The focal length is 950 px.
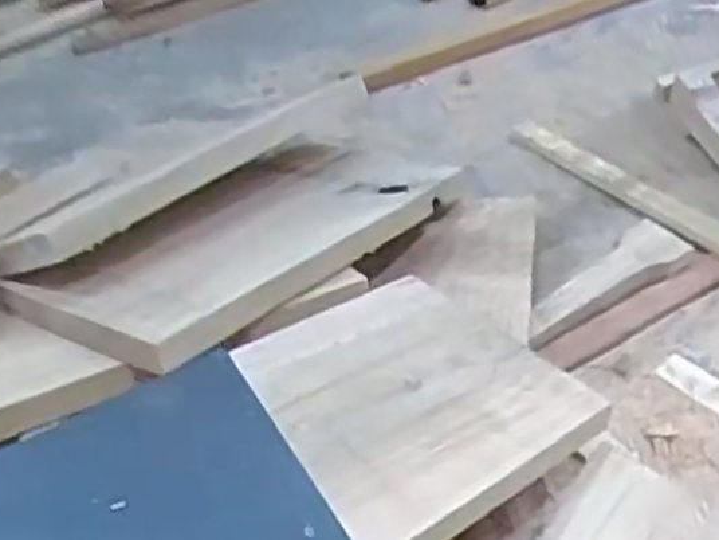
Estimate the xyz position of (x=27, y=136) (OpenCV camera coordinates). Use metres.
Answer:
(-0.604, -0.243, 1.732)

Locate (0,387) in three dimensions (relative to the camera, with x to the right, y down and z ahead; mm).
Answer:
(-422, 138, 1120)

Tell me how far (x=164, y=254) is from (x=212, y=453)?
0.825 meters

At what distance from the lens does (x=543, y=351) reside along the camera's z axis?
1.287 m

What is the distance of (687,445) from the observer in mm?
1191

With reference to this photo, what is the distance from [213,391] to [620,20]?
1.672 meters

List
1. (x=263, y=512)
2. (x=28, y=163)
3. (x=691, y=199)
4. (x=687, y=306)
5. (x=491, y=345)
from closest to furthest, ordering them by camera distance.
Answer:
(x=263, y=512) < (x=491, y=345) < (x=687, y=306) < (x=691, y=199) < (x=28, y=163)

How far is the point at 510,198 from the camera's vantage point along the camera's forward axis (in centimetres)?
144.9

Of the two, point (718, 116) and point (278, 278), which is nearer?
point (278, 278)

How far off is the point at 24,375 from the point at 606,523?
68.5 centimetres

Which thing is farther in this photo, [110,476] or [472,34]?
[472,34]

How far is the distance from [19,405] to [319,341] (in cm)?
33.7

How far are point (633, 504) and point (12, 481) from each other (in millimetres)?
767

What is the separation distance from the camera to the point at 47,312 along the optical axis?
3.805 ft

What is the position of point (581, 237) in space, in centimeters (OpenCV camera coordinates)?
(33.4, -4.9, 141.9)

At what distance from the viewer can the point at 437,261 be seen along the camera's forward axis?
1319 mm

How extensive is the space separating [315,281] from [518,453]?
356 millimetres

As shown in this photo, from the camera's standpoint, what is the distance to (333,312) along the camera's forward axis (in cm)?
114.7

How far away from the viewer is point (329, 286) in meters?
1.209

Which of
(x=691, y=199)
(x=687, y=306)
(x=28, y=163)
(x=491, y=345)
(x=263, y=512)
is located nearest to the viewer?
(x=263, y=512)

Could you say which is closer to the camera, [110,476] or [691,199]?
[110,476]

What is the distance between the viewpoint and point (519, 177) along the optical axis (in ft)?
4.974

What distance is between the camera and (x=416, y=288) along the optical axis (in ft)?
4.067
